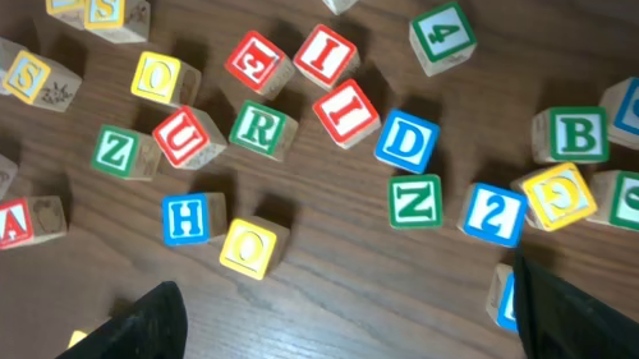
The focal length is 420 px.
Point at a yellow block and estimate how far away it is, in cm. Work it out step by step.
Position in the image: (562, 203)
Opposite edges: (532, 209), (585, 184)
Size in the image = √((585 - 532)² + (209 - 184)²) = 59 px
True size ≈ 3.1 cm
Depth = focal length × true size / size in the image = 420 × 3.1 / 59 = 22.1 cm
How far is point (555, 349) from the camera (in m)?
0.080
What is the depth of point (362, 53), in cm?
28.0
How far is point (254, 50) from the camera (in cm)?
26.0
